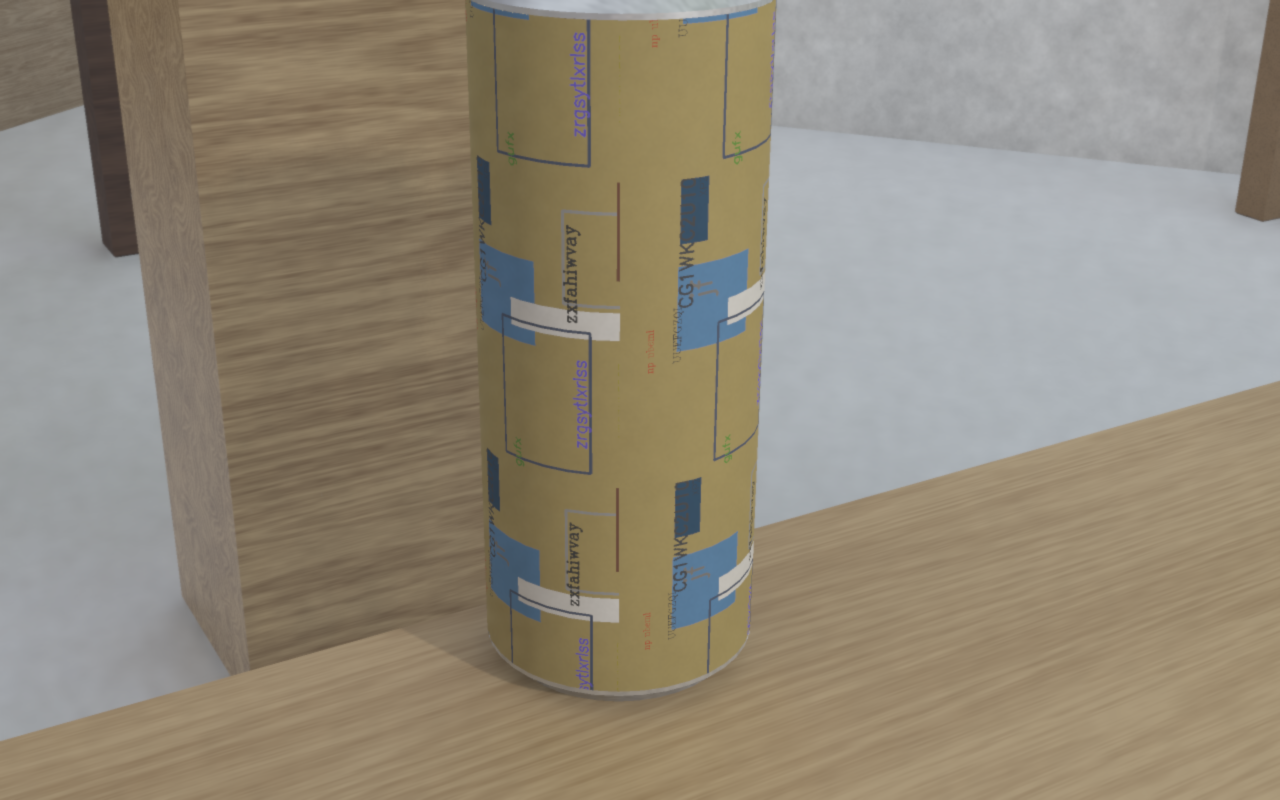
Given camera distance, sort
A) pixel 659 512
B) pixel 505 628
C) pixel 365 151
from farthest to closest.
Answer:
pixel 365 151 > pixel 505 628 > pixel 659 512

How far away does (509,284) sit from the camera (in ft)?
0.892

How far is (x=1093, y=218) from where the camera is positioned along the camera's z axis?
3.018 metres

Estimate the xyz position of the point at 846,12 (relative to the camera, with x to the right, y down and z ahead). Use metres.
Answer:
(0.455, -0.854, 3.495)

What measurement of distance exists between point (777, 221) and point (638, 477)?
2741 millimetres

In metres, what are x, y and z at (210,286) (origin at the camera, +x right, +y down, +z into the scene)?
(-0.363, -0.096, 1.340)

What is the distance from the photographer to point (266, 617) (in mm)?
1483

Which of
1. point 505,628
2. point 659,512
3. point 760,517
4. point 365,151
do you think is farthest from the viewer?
point 760,517

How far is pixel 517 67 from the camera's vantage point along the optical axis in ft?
0.836

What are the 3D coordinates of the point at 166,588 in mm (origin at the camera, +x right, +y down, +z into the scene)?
(-519, 207, 1739)

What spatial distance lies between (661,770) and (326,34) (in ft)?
3.695

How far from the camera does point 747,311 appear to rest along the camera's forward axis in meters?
0.279

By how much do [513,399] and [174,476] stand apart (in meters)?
1.420

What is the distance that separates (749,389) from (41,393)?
211.6cm

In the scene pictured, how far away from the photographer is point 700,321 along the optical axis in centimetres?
27.1

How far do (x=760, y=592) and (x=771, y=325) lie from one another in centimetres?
216.1

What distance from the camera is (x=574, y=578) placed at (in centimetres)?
28.8

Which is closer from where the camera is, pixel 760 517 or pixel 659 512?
pixel 659 512

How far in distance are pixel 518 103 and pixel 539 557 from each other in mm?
83

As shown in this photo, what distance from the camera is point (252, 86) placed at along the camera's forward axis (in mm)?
1298

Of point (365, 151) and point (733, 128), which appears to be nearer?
point (733, 128)

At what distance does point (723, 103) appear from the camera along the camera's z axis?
25.7cm

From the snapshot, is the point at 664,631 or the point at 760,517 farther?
the point at 760,517
